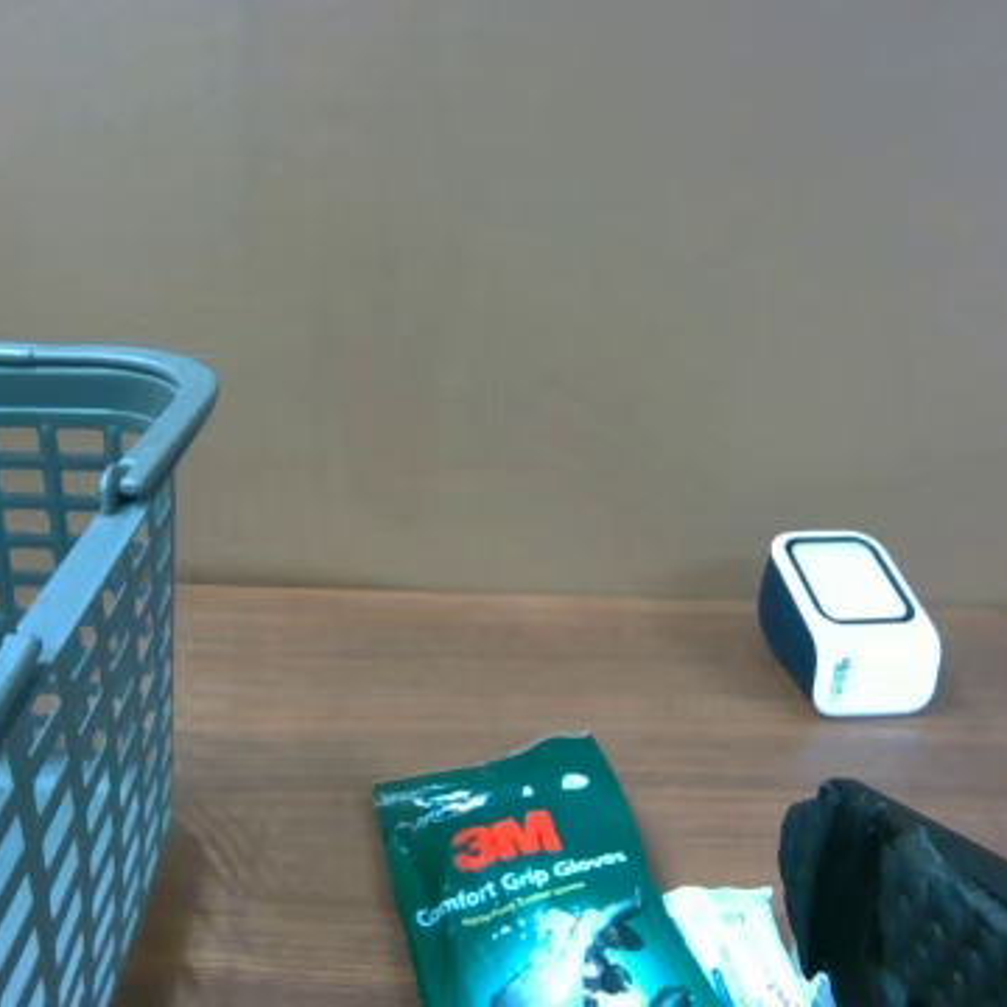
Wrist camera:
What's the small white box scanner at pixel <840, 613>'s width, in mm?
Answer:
105mm
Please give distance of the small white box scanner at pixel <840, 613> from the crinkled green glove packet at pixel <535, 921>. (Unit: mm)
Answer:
337mm
